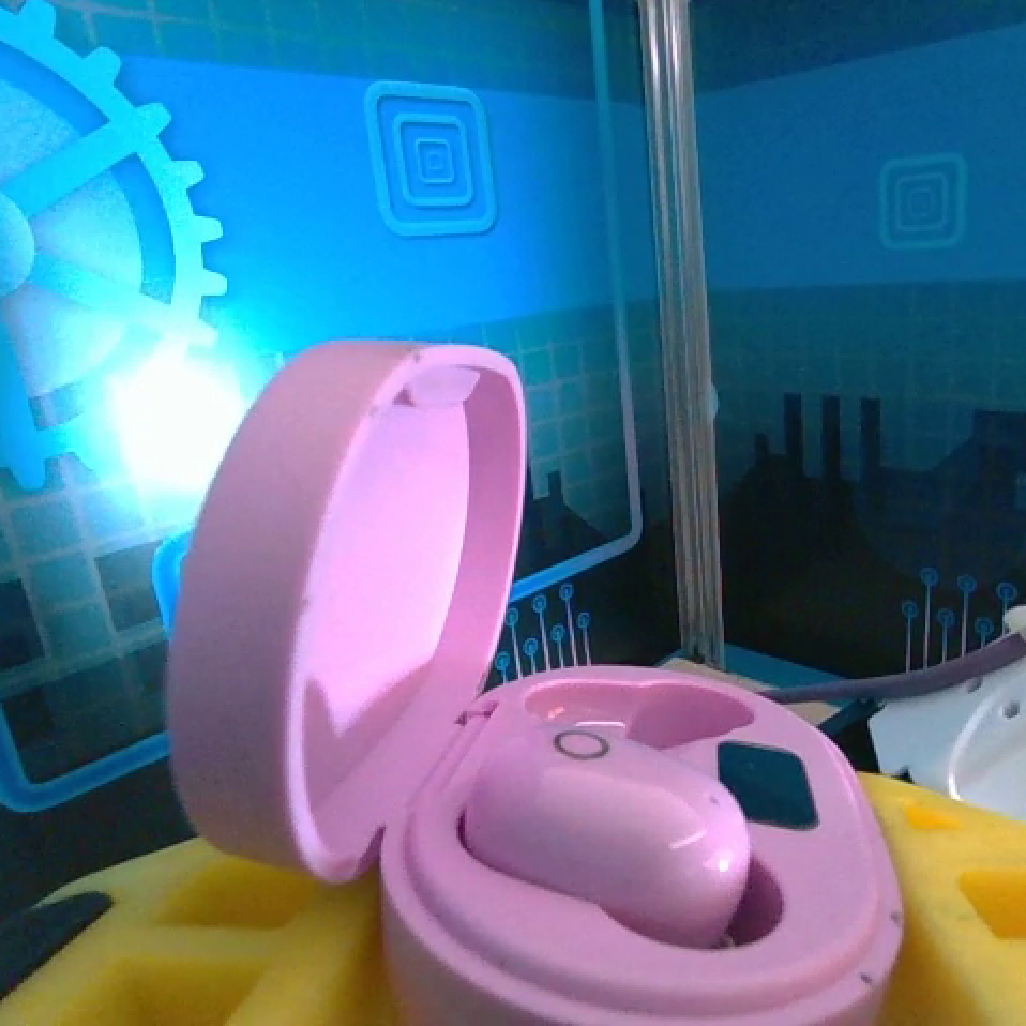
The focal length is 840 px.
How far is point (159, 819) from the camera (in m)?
0.584
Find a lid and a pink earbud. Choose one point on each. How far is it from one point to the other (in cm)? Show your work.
Lid: pixel (294, 581), depth: about 5.6 cm
Pink earbud: pixel (583, 812), depth: about 6.3 cm
Gap in the image plane: about 2.6 cm
Depth gap = 6.3 - 5.6 = 0.7 cm
Straight-line distance = sqrt(gap in the image plane^2 + depth gap^2) = sqrt(2.6^2 + 0.7^2) = 2.7 cm
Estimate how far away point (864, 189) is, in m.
0.740
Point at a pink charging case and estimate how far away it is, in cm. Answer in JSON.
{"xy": [356, 416], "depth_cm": 6.1}
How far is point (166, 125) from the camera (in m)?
0.531
